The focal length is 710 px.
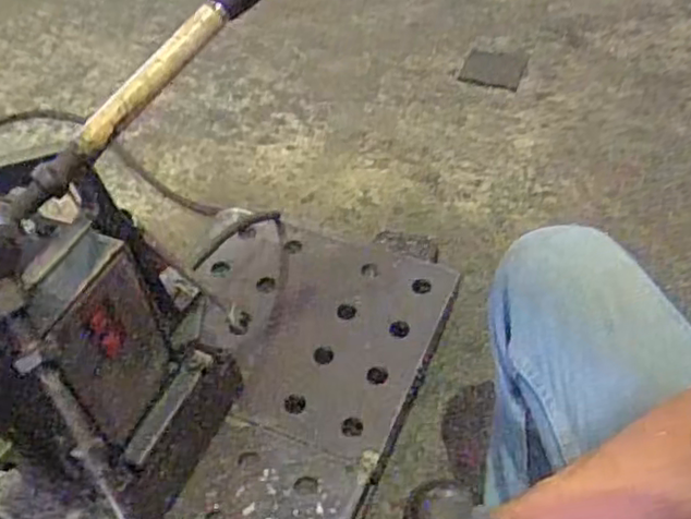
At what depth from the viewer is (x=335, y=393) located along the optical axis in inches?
32.87

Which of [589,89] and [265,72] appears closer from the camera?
[589,89]

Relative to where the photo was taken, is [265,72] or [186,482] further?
[265,72]

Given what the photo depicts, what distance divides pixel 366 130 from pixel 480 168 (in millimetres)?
204

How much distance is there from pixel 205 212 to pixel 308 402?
1.476ft

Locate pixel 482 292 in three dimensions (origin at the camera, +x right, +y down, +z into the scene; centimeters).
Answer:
(19.4, 4.7, 100.6)

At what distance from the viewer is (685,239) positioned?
1033mm

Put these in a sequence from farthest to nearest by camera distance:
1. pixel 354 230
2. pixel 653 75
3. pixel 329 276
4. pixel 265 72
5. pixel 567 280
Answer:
1. pixel 265 72
2. pixel 653 75
3. pixel 354 230
4. pixel 329 276
5. pixel 567 280

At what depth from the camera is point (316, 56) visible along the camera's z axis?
1.341 m

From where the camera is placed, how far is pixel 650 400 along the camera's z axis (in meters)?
0.508

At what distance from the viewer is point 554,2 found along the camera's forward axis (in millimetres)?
1340

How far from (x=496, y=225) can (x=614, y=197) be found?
195 millimetres

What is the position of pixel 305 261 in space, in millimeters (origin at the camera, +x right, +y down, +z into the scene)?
(-53, 2, 951)

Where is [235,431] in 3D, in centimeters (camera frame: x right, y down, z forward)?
(-12.4, 19.4, 80.4)

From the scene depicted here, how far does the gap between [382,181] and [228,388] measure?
47.1cm

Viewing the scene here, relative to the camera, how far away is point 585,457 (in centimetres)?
51.3

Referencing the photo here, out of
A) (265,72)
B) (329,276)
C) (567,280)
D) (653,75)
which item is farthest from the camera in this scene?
(265,72)

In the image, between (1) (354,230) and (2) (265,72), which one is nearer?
(1) (354,230)

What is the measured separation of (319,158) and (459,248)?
11.94 inches

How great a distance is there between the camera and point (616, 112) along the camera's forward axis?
1.175 metres

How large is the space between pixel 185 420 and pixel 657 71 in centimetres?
96.0

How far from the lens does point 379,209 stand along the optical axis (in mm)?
1103

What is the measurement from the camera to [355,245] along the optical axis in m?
0.982
